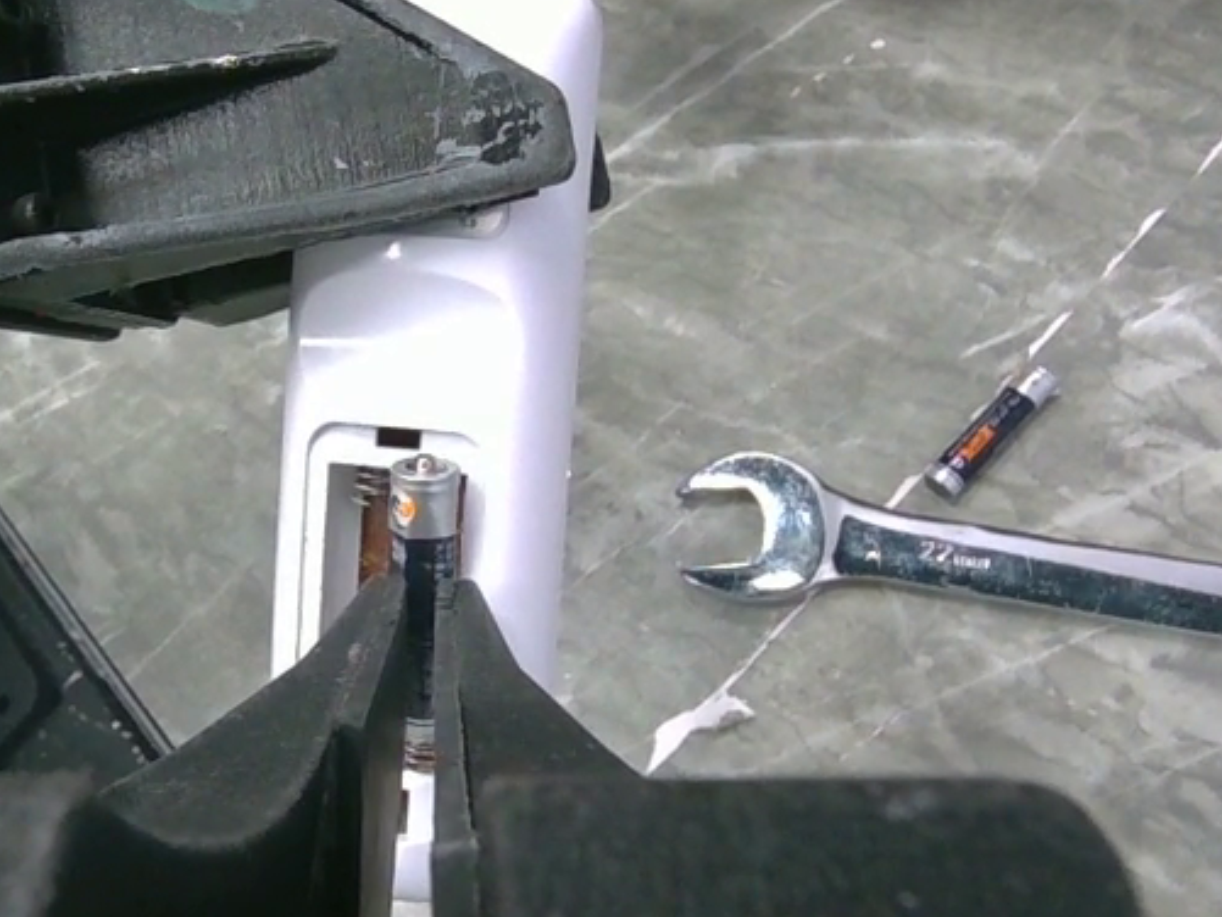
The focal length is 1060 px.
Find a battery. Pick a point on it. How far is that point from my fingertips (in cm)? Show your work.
Where the fingertips would meet: pixel (419, 601), depth ≈ 14.9 cm
Battery: pixel (954, 471), depth ≈ 28.1 cm
Forward = object depth − fingertip depth = 28.1 − 14.9 = 13.2 cm
Right of the fingertips ≈ 13.8 cm
Down from the fingertips ≈ -1.8 cm
Total distance = √(forward² + right² + down²) = √(13.2² + 13.8² + (-1.8)²) = 19.2 cm
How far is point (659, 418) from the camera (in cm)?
32.3
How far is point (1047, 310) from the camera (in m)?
0.29
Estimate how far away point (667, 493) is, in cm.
31.4
